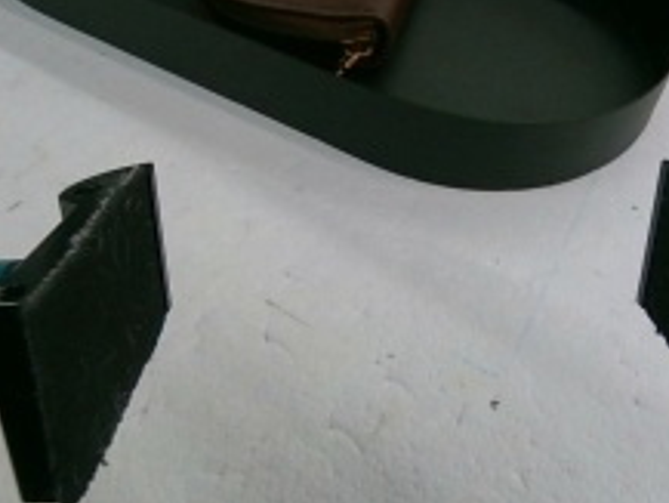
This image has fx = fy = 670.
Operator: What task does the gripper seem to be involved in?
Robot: Handling a brown leather item
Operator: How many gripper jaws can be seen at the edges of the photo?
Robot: Two
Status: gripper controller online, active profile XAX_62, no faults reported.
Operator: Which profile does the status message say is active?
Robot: XAX_62
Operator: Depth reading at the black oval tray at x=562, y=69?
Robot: Looks like 25.5 centimetres.
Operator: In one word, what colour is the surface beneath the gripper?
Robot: White
